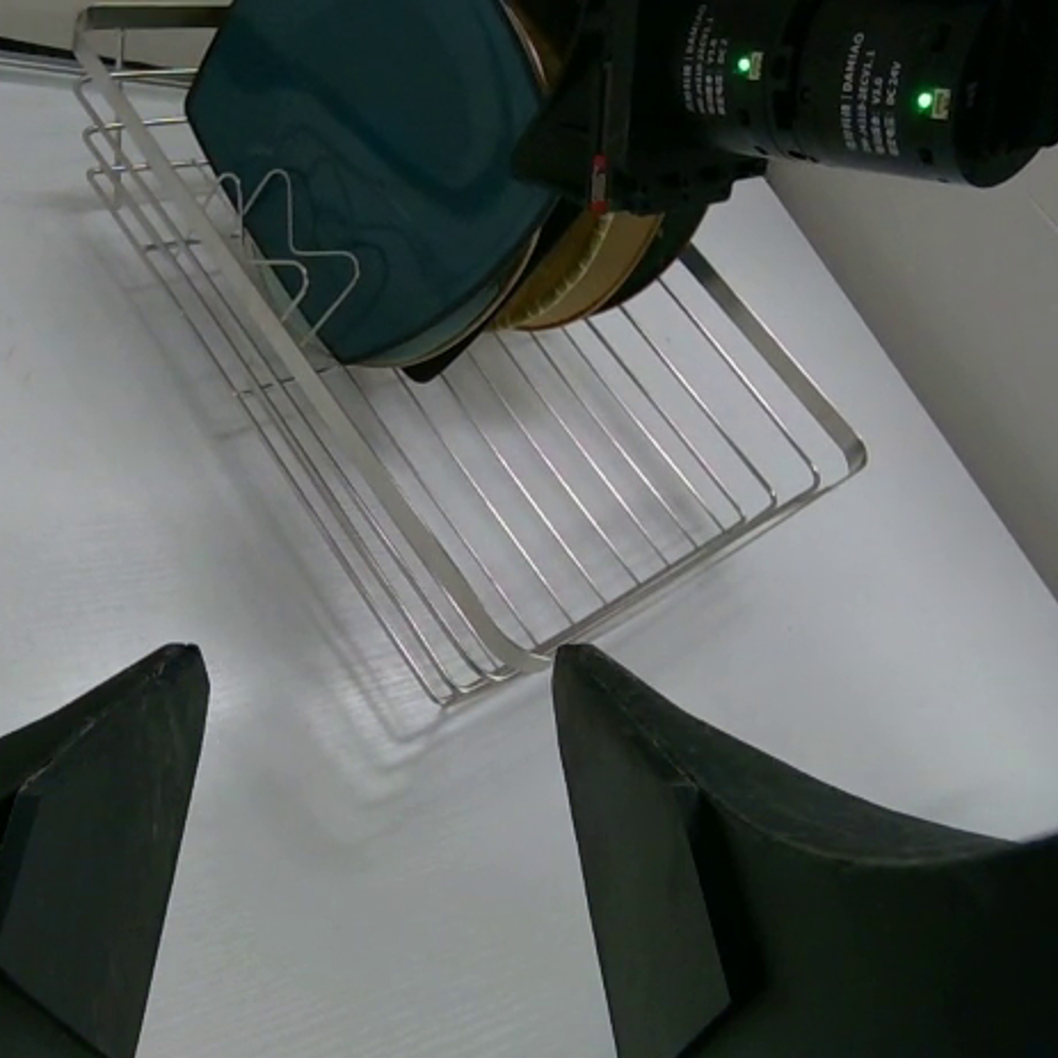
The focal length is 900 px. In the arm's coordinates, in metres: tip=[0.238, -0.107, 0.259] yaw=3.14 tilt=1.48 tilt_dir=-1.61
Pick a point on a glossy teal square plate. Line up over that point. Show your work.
Glossy teal square plate: pixel (391, 108)
Spot straight below the gripper: (154, 934)
Gap right in the image ≈ 0.036 m
Gap up in the image ≈ 0.345 m
Image right, in the arm's axes = (cos(yaw), sin(yaw)) = (cos(3.14), sin(3.14)) = (-1.000, 0.002)
Image up, in the arm's axes = (-sin(yaw), cos(yaw)) = (-0.002, -1.000)
Move = gap right × image right + gap up × image up = 0.036 × (-1.000, 0.002) + 0.345 × (-0.002, -1.000) = (-0.037, -0.345) m
Target = tip + move = (0.238, -0.107) + (-0.037, -0.345) = (0.201, -0.452) m
Length of the move = √((-0.037)² + (-0.345)²) = 0.347 m
Lined up already (within 0.02 m)? 0.347 ≥ 0.02, so no
